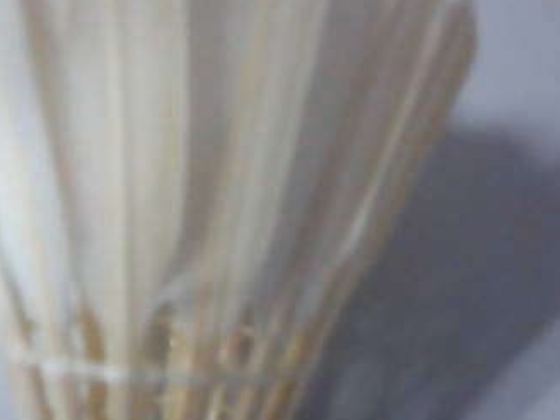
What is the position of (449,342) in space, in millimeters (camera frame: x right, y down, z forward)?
(24, 19, 113)

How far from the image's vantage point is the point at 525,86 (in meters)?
0.120

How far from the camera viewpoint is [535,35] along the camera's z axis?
0.121 meters

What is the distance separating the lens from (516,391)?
11.2 centimetres

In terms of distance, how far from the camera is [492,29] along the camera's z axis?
4.76 inches

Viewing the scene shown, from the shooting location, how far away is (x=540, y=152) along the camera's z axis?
118 millimetres

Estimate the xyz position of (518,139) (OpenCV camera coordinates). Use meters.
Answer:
(0.035, -0.010, 0.118)

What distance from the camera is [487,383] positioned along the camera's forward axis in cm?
11.2

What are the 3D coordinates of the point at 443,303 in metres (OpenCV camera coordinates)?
(0.024, 0.014, 0.114)

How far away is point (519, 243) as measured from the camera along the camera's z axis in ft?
0.380

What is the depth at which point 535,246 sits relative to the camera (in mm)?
116

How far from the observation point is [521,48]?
12.1 cm
